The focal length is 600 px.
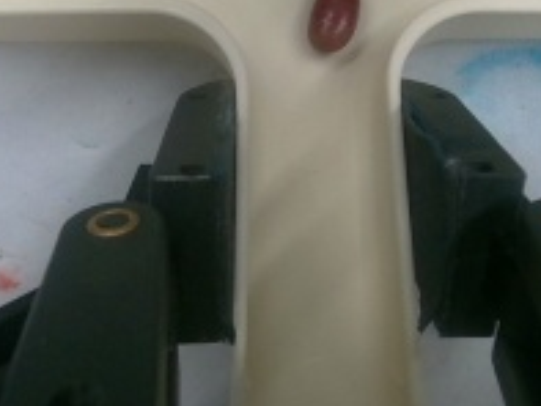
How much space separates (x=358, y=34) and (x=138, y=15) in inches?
1.50

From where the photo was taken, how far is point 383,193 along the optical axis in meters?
0.090

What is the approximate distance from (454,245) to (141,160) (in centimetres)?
6.2

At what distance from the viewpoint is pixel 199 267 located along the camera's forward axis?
64 millimetres

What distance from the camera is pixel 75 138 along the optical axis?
10.8cm

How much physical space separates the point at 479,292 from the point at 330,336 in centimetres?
3.0

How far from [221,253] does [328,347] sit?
3.6 centimetres

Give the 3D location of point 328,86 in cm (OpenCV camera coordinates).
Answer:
(1.0, -2.0, 10.0)

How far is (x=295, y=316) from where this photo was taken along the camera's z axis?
93 mm

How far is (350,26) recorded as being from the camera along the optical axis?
0.097m

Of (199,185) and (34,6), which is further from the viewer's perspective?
(34,6)

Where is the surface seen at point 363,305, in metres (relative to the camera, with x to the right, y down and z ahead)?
(0.015, 0.016, 0.093)

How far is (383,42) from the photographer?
0.101m

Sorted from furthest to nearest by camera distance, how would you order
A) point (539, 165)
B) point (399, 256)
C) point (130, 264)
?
point (539, 165) → point (399, 256) → point (130, 264)

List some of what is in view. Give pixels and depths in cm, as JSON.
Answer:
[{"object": "dustpan", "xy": [317, 72], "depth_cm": 10.0}]

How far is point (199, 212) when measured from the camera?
62 mm

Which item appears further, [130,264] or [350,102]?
[350,102]

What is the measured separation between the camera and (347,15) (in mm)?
96
